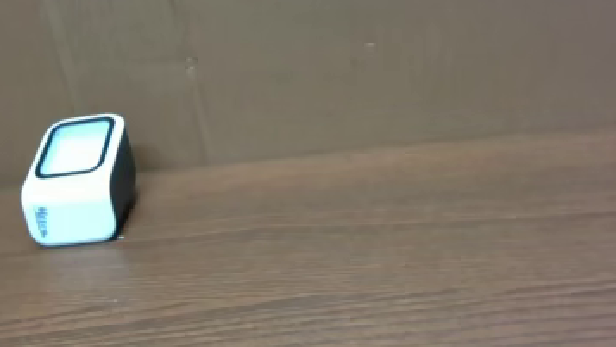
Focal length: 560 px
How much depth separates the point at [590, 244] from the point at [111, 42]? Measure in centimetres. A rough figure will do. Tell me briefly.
About 16 cm.

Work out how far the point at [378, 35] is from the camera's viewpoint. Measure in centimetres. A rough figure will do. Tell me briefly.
Maybe 57 cm.

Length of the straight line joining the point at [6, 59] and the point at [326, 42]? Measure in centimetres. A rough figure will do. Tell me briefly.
Roughly 37 cm in a straight line.

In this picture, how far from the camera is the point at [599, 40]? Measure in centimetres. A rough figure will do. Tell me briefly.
Approximately 57 cm.

